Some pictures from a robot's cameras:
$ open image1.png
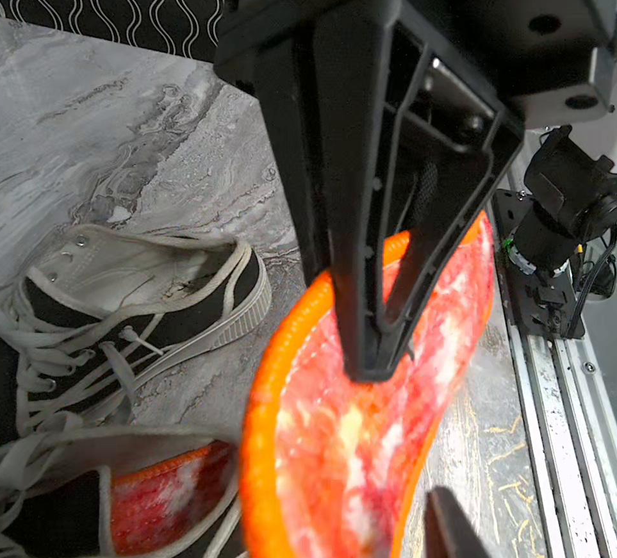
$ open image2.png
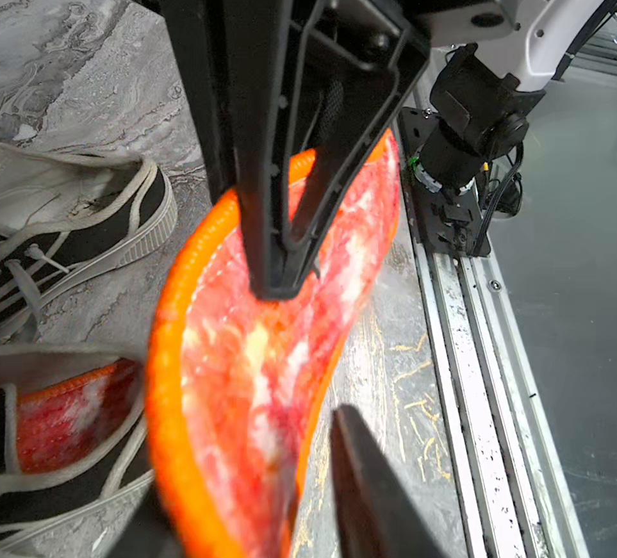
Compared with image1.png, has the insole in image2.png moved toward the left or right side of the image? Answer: Left.
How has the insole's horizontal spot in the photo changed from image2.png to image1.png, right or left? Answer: Right.
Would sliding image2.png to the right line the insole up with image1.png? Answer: Yes.
